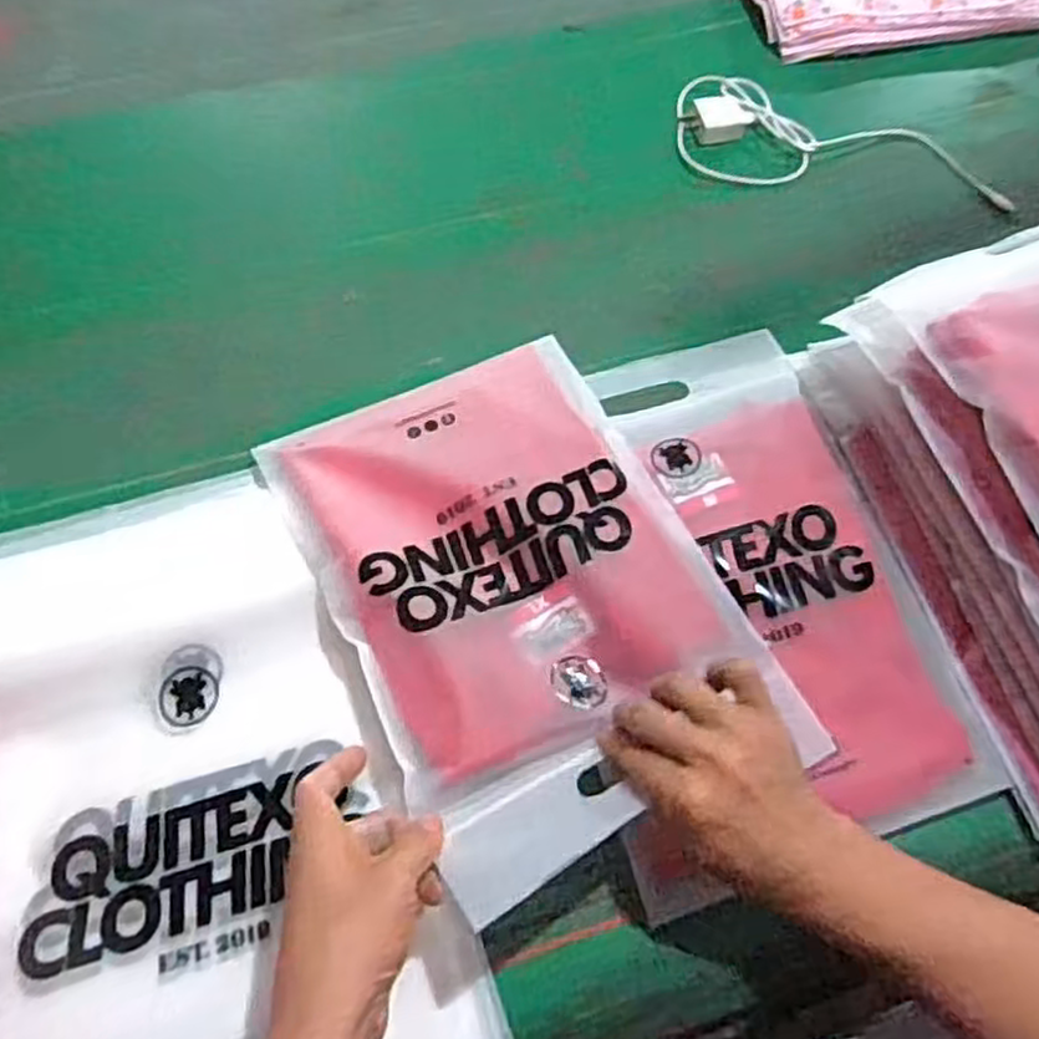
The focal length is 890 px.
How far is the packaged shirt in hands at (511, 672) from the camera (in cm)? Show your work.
Opposite edges: (410, 390), (628, 823)
True size ~ 31.5 cm
Size in the image = sqrt((628 - 410)**2 + (823 - 390)**2) = 485 px
Depth = focal length * true size / size in the image = 890 * 31.5 / 485 = 57.8 cm
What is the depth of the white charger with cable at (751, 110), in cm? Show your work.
Opposite edges: (678, 159), (1004, 195)
True size ~ 30.3 cm
Size in the image = sqrt((1004 - 678)**2 + (195 - 159)**2) = 328 px
Depth = focal length * true size / size in the image = 890 * 30.3 / 328 = 82.2 cm
